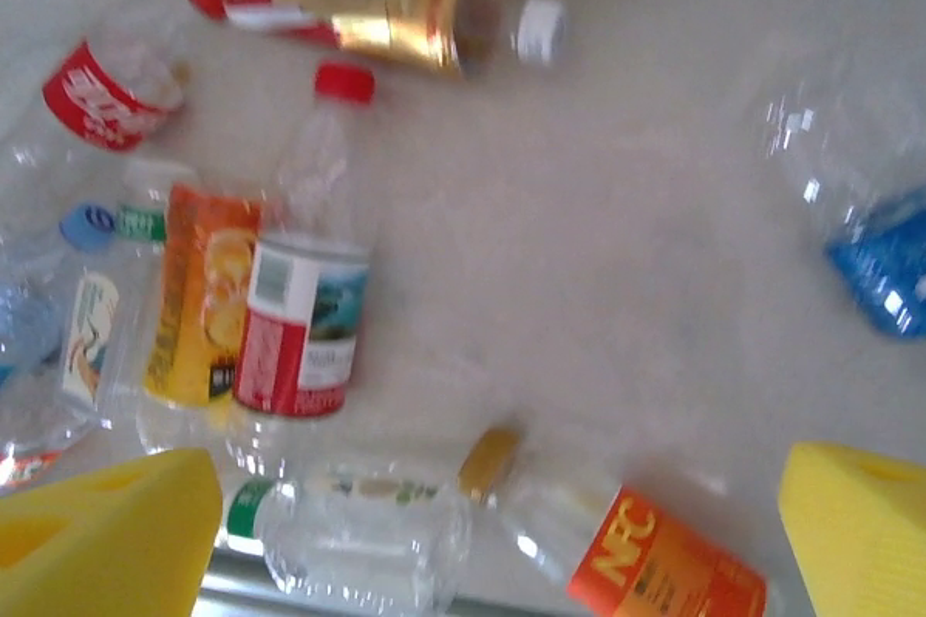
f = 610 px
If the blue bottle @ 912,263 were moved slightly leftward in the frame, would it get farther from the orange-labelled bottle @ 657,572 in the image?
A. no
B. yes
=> A
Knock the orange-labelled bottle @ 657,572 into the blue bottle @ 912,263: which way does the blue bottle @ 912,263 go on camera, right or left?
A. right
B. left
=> A
